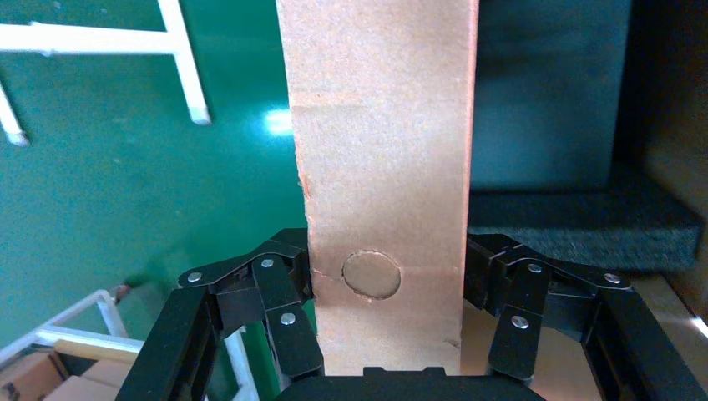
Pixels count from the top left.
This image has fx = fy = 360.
Compute the depth of pixel <121, 197> in camera coordinates. [metres]

Roughly 1.40 m from the viewpoint.

Quick one: pixel <87, 170> or pixel <112, 318>, which is farther out from the camera?

Probably pixel <112, 318>.

Of the two, pixel <121, 220> and pixel <206, 176>, which is closest to the camera?

It looks like pixel <206, 176> is nearer.

Need depth of pixel <108, 134> from the camera. [metres]

I'd say 1.27 m.

From pixel <87, 170>, how far is pixel <121, 220> (metres)?

Approximately 0.23 m.

How far back from the lens is pixel <68, 159> (metres)?

1.40 m.

I need the actual distance from pixel <68, 159> to pixel <206, 176>, not the on-screen one. [metres]

Looks like 0.65 m.

